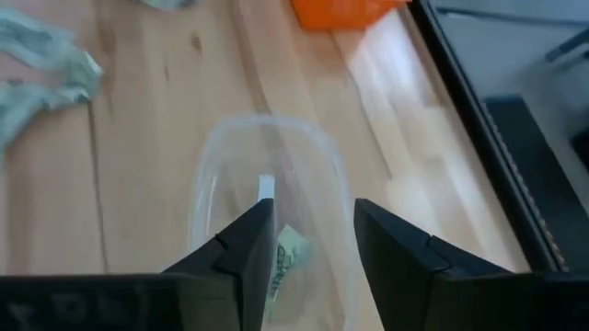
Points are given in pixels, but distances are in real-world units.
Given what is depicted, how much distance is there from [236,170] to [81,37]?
0.501 feet

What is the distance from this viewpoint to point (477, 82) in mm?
1847

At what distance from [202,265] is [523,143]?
86.44 inches

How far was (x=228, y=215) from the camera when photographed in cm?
21.3

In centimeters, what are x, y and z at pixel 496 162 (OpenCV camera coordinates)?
(21.4, -0.2, 31.4)

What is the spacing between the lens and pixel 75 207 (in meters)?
0.18

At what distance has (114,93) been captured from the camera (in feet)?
0.71

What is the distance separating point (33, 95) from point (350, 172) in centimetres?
23.3

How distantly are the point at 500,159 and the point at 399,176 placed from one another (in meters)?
0.12

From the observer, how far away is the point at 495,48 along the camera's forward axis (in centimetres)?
206.6

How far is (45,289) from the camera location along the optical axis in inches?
1.39

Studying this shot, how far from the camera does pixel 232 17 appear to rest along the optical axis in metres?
0.28

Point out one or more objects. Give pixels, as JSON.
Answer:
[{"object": "clear tub", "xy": [207, 184]}]

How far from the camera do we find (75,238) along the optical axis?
177 mm

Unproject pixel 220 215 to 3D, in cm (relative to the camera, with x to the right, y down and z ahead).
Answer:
(-5.1, 3.6, 21.1)

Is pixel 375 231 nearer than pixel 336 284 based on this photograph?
Yes

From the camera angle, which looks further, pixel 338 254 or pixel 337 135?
pixel 337 135

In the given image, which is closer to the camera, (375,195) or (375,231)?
(375,231)
